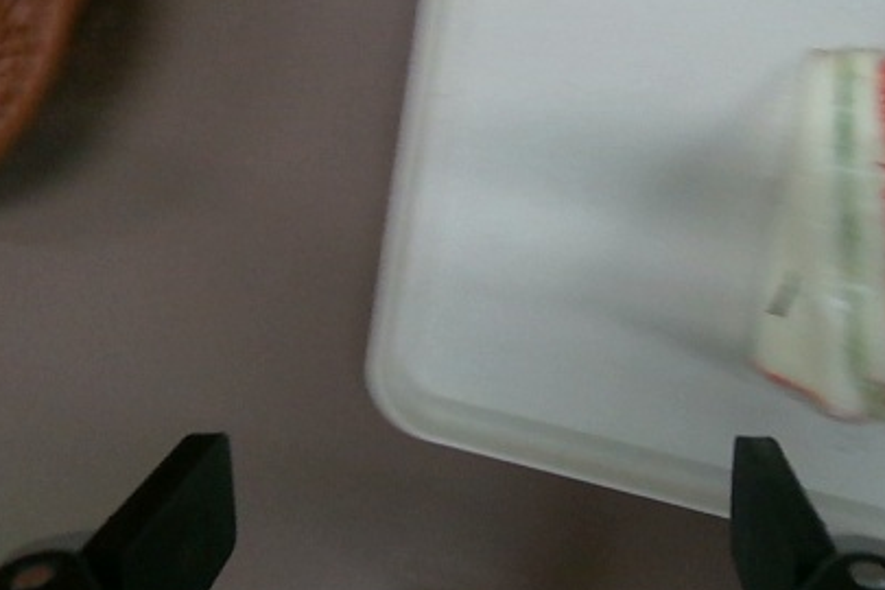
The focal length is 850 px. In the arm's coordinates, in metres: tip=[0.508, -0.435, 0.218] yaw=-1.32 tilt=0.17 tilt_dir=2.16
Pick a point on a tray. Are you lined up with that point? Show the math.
Tray: at (617, 31)
Going straight down, the gripper lands at: (597, 189)
Gap right in the image ≈ 0.008 m
Gap up in the image ≈ 0.068 m
Image right, in the arm's axes = (cos(yaw), sin(yaw)) = (cos(-1.32), sin(-1.32)) = (0.248, -0.969)
Image up, in the arm's axes = (-sin(yaw), cos(yaw)) = (0.969, 0.248)
Move = gap right × image right + gap up × image up = 0.008 × (0.248, -0.969) + 0.068 × (0.969, 0.248) = (0.068, 0.009) m
Target = tip + move = (0.508, -0.435) + (0.068, 0.009) = (0.576, -0.426) m
Distance to move = √(0.068² + 0.009²) = 0.069 m
Lined up (within 0.02 m)? 0.069 ≥ 0.02, so no
